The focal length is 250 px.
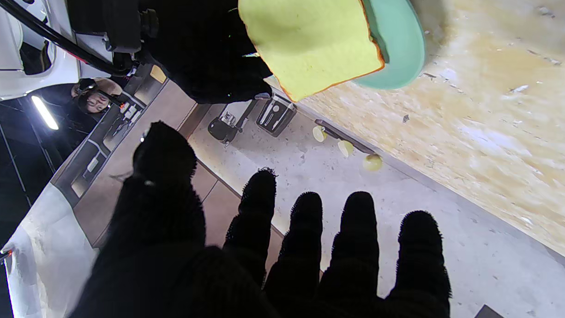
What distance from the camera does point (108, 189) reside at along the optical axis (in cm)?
84.8

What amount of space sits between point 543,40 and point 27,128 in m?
4.387

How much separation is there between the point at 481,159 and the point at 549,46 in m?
0.201

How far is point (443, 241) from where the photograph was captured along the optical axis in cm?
52.1

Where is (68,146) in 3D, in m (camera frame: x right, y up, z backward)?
(-2.762, 0.164, -3.176)

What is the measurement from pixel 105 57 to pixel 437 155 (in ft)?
1.419

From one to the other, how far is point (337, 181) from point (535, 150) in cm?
43.0

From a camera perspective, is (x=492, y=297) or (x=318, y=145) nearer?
(x=492, y=297)

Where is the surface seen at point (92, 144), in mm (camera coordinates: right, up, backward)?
(-716, 53, -931)

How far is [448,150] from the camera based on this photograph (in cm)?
35.1

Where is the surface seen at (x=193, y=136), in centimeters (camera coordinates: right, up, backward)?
(-29.4, 7.4, -82.3)

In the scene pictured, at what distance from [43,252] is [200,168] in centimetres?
65.3

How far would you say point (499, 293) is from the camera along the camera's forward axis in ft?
1.513

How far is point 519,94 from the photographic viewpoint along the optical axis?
0.189 meters

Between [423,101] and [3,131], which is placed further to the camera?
[3,131]

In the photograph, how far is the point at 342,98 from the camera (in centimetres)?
44.3

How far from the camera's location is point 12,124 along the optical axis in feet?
9.613

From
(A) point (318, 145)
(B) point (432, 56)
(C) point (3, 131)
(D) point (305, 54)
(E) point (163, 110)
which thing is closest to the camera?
(B) point (432, 56)

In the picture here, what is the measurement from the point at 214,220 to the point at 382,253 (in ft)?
1.491

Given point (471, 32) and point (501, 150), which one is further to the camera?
point (501, 150)

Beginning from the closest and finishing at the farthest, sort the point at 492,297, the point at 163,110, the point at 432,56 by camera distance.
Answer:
the point at 432,56 < the point at 492,297 < the point at 163,110

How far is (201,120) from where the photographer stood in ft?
2.703

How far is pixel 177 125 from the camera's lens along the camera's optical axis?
83.3 cm
